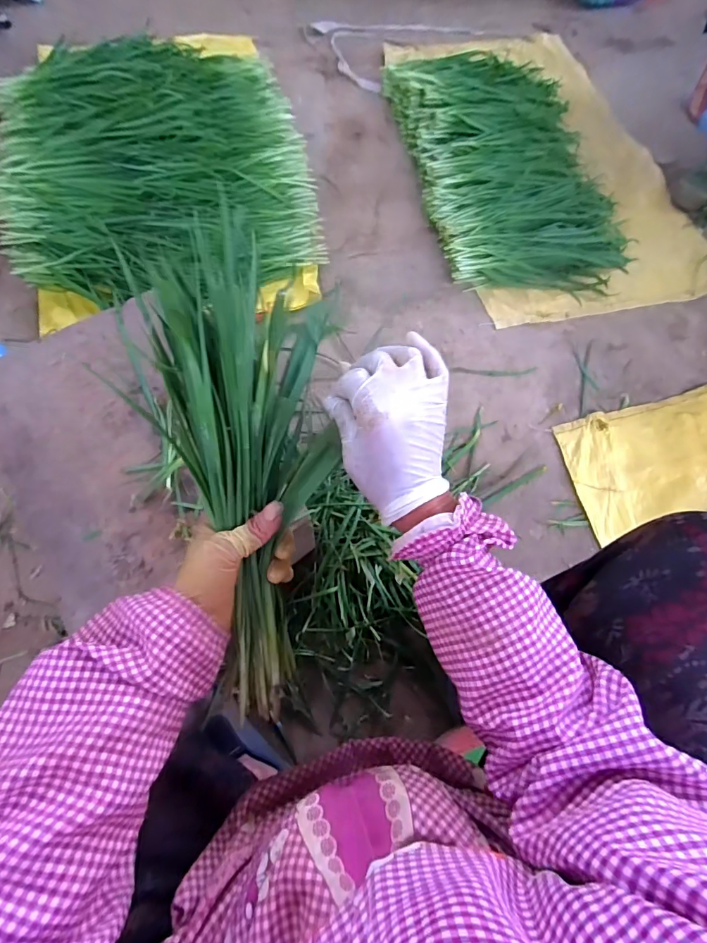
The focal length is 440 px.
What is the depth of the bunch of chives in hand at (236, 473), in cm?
35.6
